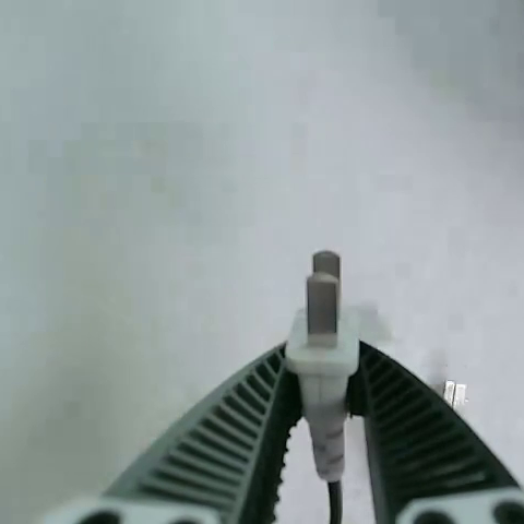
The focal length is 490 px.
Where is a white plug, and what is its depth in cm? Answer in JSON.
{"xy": [322, 352], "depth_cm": 11.4}
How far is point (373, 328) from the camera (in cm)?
26.8
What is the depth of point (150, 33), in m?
0.28
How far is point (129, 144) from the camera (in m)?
0.27
